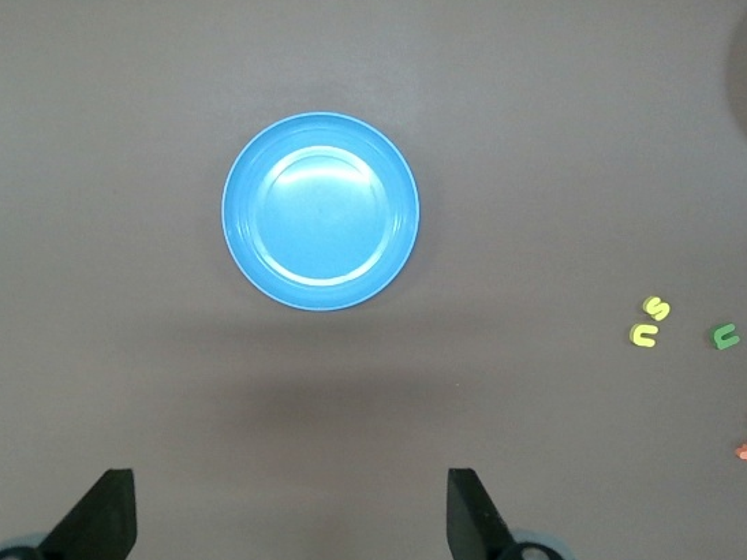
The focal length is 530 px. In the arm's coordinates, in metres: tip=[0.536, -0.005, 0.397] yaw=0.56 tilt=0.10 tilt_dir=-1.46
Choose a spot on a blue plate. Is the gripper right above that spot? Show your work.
Blue plate: at (320, 200)
Going straight down, the gripper lands at: (332, 273)
Error right in the image: about -0.012 m
Error up in the image: about 0.076 m
Image right, in the arm's axes = (cos(yaw), sin(yaw)) = (cos(0.56), sin(0.56)) = (0.847, 0.531)
Image up, in the arm's axes = (-sin(yaw), cos(yaw)) = (-0.531, 0.847)
Move = error right * image right + error up * image up = -0.012 * (0.847, 0.531) + 0.076 * (-0.531, 0.847) = (-0.051, 0.058) m
Goal = tip + move = (0.536, -0.005) + (-0.051, 0.058) = (0.485, 0.053) m
Distance to move = sqrt((-0.051)^2 + 0.058^2) = 0.077 m
Lined up (within 0.02 m)? 0.077 >= 0.02, so no
